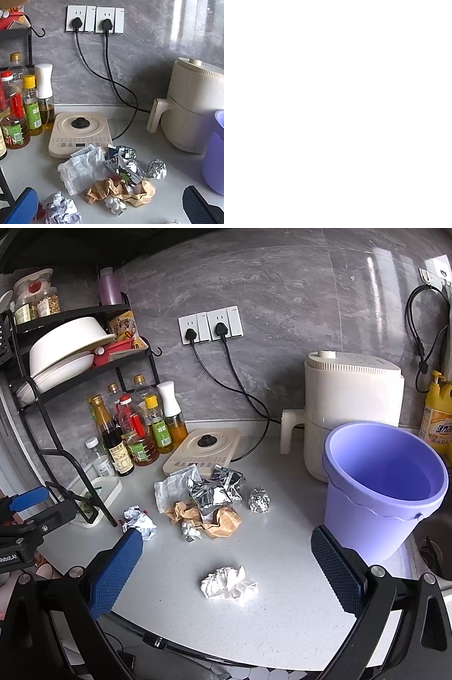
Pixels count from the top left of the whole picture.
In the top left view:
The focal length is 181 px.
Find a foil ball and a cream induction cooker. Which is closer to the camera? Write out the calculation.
Foil ball: pixel (156, 169), depth ≈ 40.5 cm
Cream induction cooker: pixel (77, 132), depth ≈ 52.1 cm
Depths: 40.5 < 52.1
Answer: foil ball
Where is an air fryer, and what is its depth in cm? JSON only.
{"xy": [197, 111], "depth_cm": 43.6}
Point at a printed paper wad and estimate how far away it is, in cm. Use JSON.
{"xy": [60, 209], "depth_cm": 28.4}
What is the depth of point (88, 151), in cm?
41.8
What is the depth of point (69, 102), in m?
0.618
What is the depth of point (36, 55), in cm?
50.6
